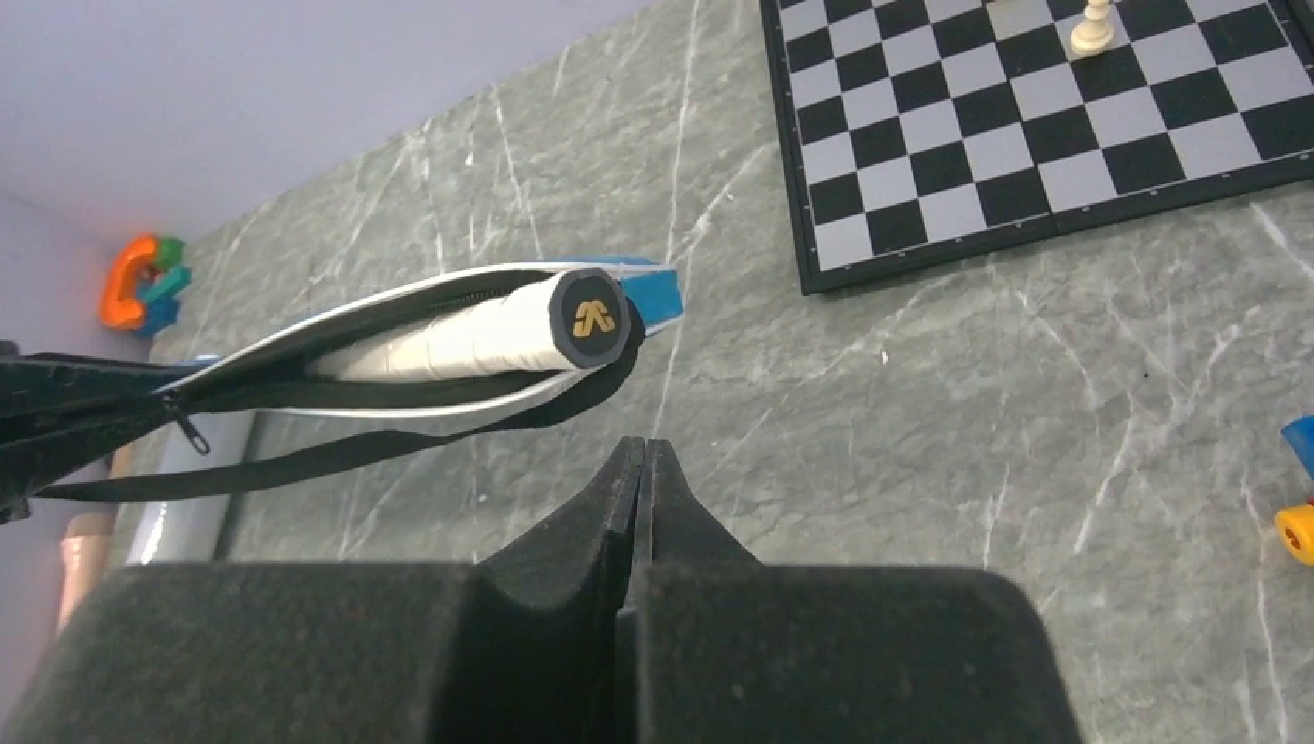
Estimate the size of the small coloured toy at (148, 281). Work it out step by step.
True size ≈ 13.1 cm
Endpoints: (130, 331), (164, 238)
Size in the image = √((164 - 130)² + (331 - 238)²) = 99 px
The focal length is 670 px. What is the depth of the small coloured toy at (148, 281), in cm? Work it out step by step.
Distance = focal length × true size / size in the image = 670 × 13.1 / 99 = 88.7 cm
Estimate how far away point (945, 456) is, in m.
0.409
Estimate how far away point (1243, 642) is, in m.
0.325
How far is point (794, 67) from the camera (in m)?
0.530
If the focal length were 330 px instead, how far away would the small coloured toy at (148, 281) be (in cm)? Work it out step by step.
Distance = focal length × true size / size in the image = 330 × 13.1 / 99 = 43.7 cm
